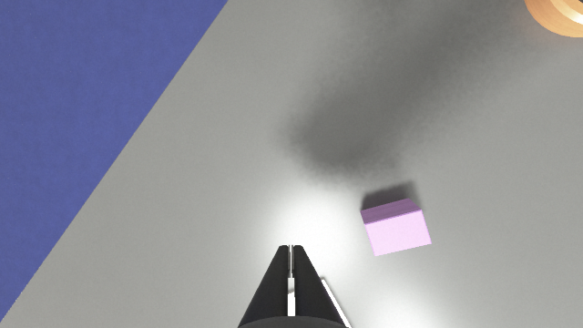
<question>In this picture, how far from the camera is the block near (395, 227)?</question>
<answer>~183 mm.</answer>
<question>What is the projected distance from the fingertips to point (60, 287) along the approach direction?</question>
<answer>~100 mm.</answer>
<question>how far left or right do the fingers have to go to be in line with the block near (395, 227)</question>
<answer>80 mm right.</answer>
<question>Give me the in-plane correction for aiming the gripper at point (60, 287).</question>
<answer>281 mm left, then 164 mm down.</answer>
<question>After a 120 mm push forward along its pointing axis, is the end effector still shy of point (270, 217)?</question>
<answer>No.</answer>
